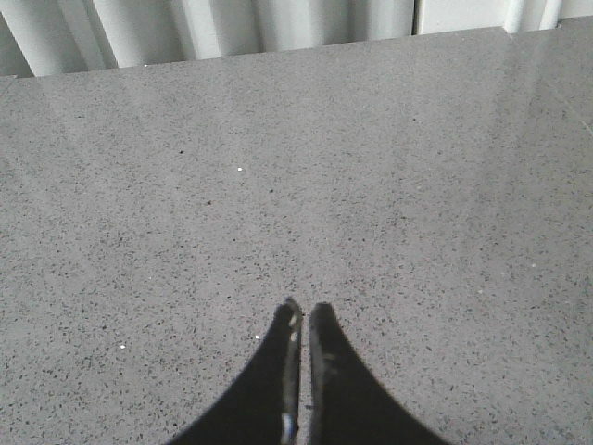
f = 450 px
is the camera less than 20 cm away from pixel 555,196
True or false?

false

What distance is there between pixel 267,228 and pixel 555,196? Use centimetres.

about 25.2 cm

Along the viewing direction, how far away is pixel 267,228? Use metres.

about 0.399 m

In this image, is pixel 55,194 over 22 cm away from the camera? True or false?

true

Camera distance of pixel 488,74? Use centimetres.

about 54.5 cm

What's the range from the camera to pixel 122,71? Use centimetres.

about 63.4 cm

